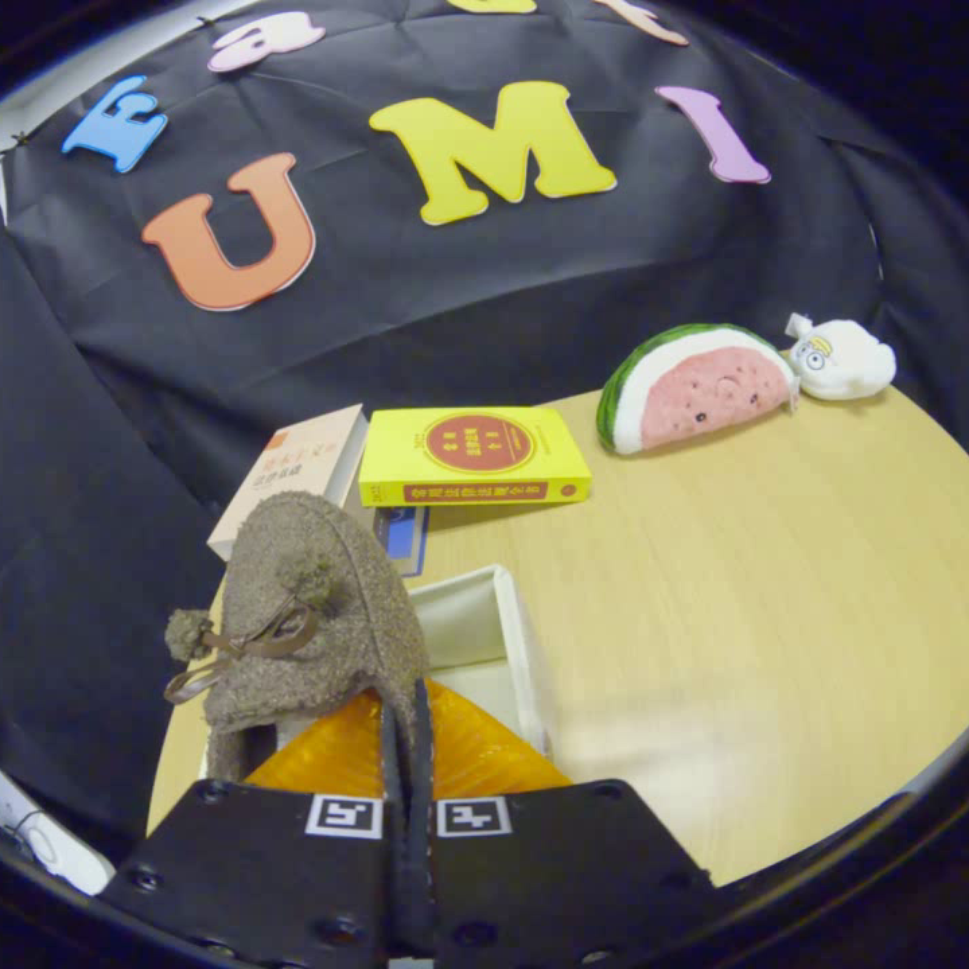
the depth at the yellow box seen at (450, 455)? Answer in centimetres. 50.8 centimetres
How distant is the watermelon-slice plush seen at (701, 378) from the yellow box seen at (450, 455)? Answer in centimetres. 33.7 centimetres
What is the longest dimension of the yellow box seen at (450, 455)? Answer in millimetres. 264 millimetres
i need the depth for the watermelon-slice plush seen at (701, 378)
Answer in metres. 0.436 metres
